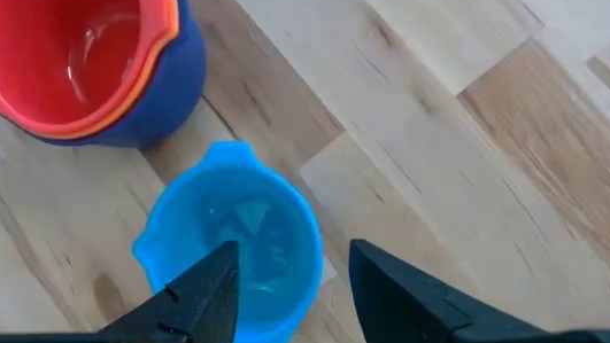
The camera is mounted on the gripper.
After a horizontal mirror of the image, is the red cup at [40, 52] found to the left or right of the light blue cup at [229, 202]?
right

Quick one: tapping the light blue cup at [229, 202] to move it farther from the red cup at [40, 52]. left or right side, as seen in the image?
left

